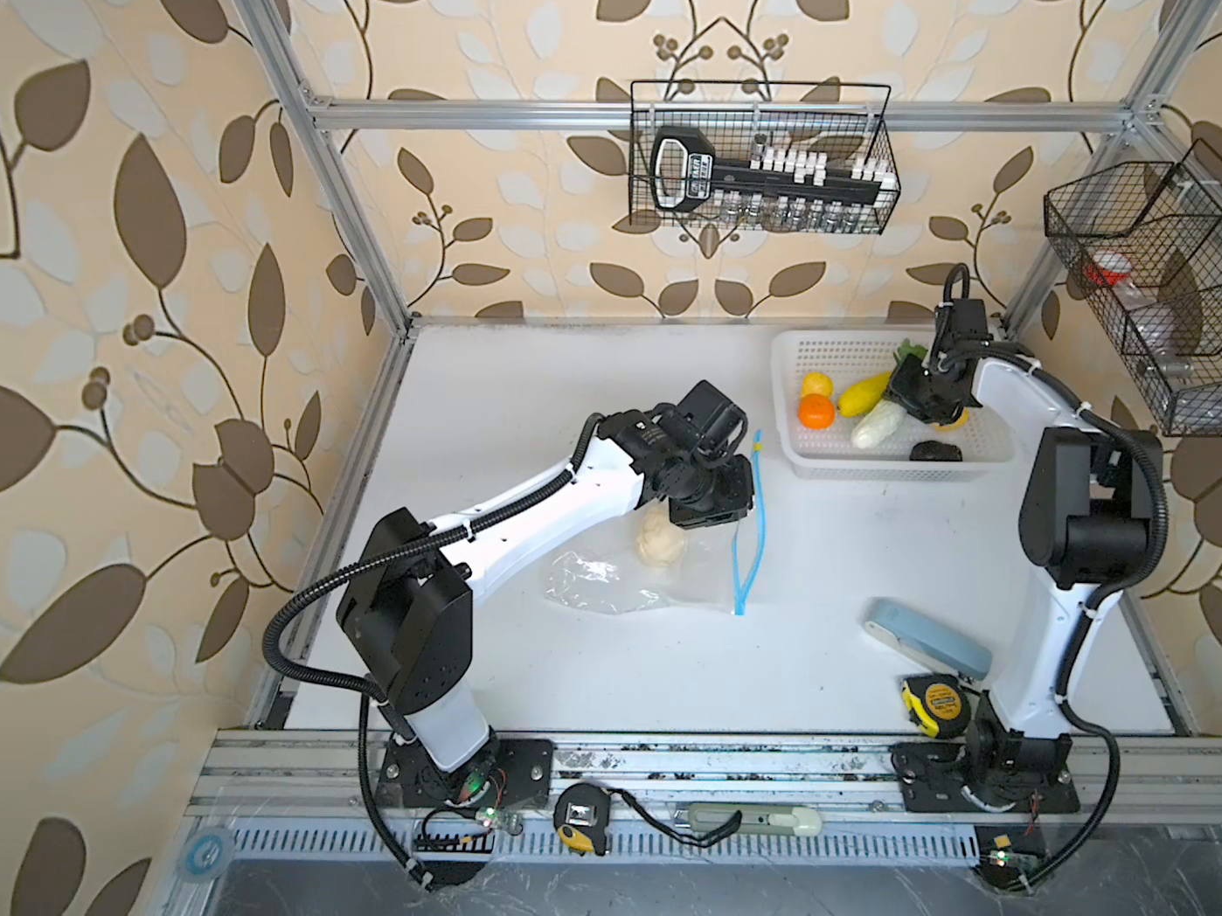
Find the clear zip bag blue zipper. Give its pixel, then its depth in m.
(650, 558), 0.893 m
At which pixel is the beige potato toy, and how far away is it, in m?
(661, 543), 0.884 m
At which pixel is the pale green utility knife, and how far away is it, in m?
(701, 817), 0.722 m
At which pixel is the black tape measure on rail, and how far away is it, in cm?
(580, 811), 70.4 cm
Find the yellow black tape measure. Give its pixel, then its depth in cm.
(939, 704), 77.9 cm
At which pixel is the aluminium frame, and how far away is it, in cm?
(324, 119), 93.0 cm
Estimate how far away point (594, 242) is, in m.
1.134
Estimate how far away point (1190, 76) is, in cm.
86.3
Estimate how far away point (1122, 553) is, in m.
0.551
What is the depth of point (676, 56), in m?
0.885
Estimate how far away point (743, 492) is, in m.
0.715
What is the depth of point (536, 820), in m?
0.730
